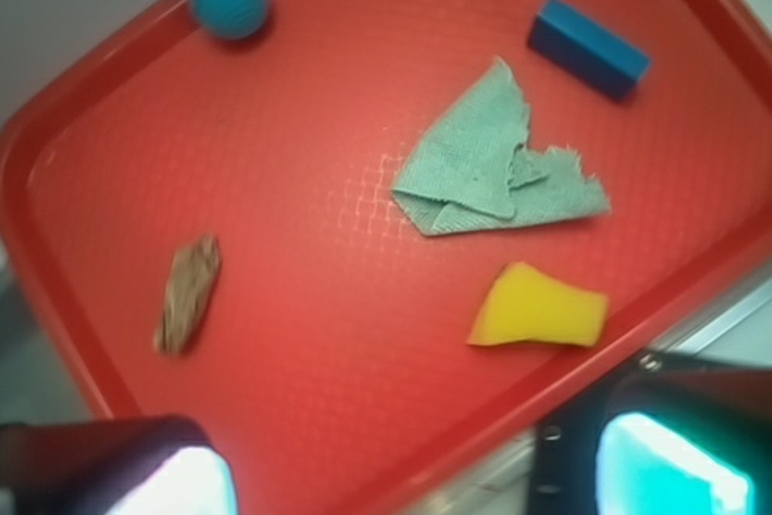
Along its longest axis, the blue block measures 5.8 centimetres.
The straight-line distance between the blue block at pixel (564, 35) and the red tray at pixel (330, 376) is 20.8 centimetres.
A grasp on the wood chip requires a jaw opening of about 2.1 centimetres.
The overall length of the wood chip works out to 6.3 centimetres.
